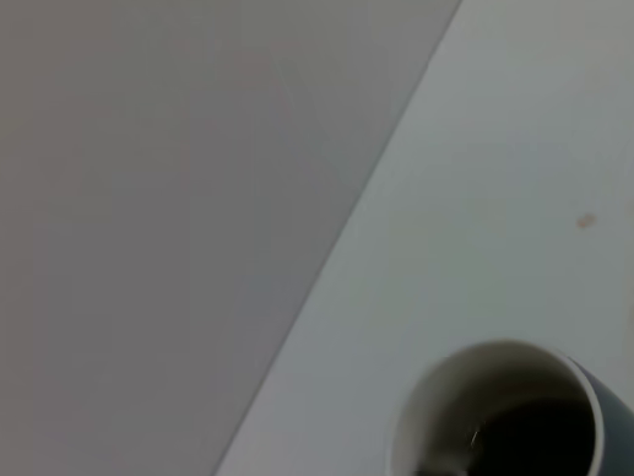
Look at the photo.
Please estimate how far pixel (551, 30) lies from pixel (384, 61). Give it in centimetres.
11.5 cm or so.

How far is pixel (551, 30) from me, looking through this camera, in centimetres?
That's 51.0 cm.

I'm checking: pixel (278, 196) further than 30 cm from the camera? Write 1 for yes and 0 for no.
1

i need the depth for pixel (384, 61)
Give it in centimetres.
53.5 cm or so.

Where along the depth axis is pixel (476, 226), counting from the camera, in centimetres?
Its depth is about 44.2 cm.

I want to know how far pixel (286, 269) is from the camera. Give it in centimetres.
Its depth is about 47.8 cm.

